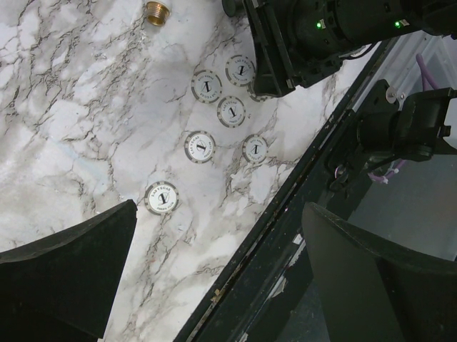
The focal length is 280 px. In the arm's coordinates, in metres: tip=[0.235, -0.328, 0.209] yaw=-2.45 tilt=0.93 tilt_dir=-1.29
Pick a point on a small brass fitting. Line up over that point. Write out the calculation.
Small brass fitting: at (158, 13)
Spot straight below the gripper: (145, 184)
Gap right in the picture ≈ 0.007 m
Gap up in the picture ≈ 0.178 m
Picture right, in the arm's axes = (cos(yaw), sin(yaw)) = (cos(-2.45), sin(-2.45)) = (-0.770, -0.638)
Picture up, in the arm's axes = (-sin(yaw), cos(yaw)) = (0.638, -0.770)
Move = gap right × picture right + gap up × picture up = 0.007 × (-0.770, -0.638) + 0.178 × (0.638, -0.770) = (0.108, -0.142) m
New position = tip + move = (0.235, -0.328) + (0.108, -0.142) = (0.343, -0.470) m
Distance to move = √(0.108² + (-0.142)²) = 0.178 m
Lined up already (within 0.02 m)? 0.178 ≥ 0.02, so no
